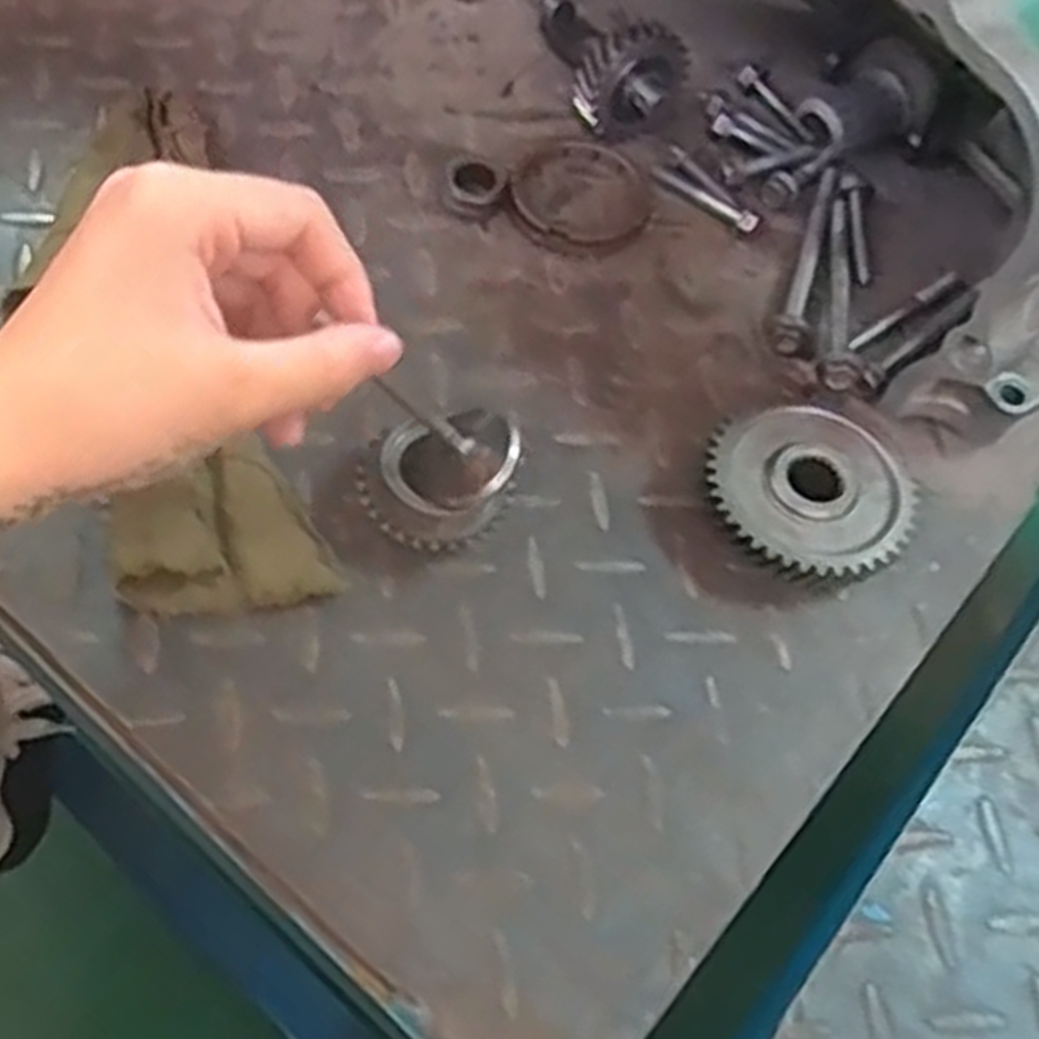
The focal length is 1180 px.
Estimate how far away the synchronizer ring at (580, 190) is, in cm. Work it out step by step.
Opposite edges: (506, 196), (654, 196)
True size ≈ 6.4 cm
Size in pixels = 654 − 506 = 148 px
Depth = focal length × true size ÷ size in pixels = 1180 × 6.4 ÷ 148 = 51.0 cm
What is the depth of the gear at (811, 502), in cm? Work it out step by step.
Opposite edges: (708, 490), (915, 490)
True size ≈ 7.5 cm
Size in pixels = 915 − 708 = 207 px
Depth = focal length × true size ÷ size in pixels = 1180 × 7.5 ÷ 207 = 42.8 cm
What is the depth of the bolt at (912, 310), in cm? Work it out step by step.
Opposite edges: (848, 349), (959, 276)
True size ≈ 5.4 cm
Size in pixels = √((959 − 848)² + (349 − 276)²) = 133 px
Depth = focal length × true size ÷ size in pixels = 1180 × 5.4 ÷ 133 = 47.9 cm
